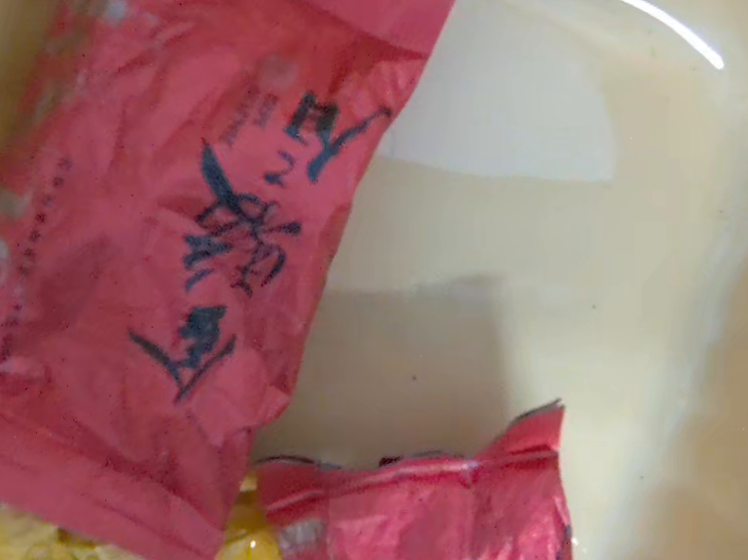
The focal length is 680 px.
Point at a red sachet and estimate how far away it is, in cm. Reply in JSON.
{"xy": [108, 339], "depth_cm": 9.9}
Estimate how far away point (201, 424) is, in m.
0.101
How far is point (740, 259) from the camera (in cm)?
13.5
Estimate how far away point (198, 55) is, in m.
0.097
